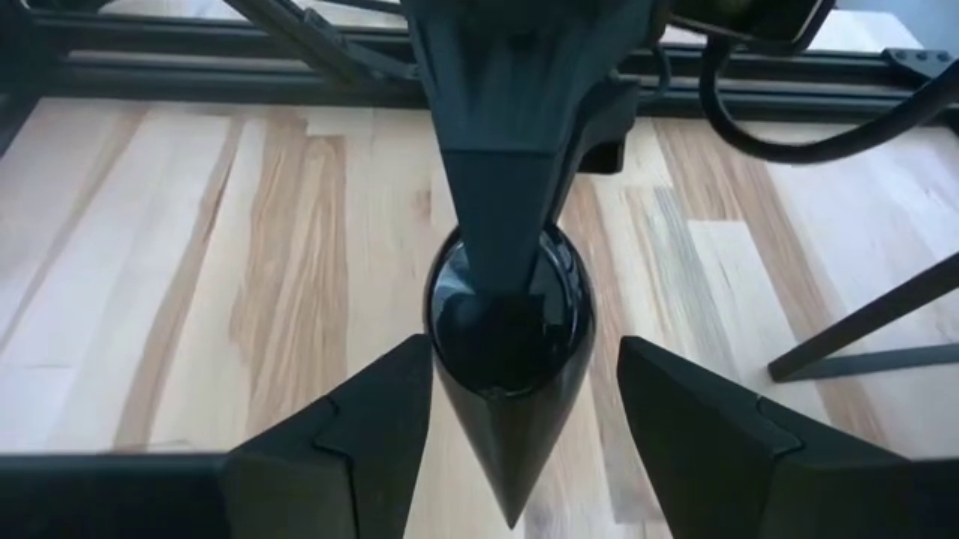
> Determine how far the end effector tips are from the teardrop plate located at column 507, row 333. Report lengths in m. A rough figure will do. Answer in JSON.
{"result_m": 0.01}
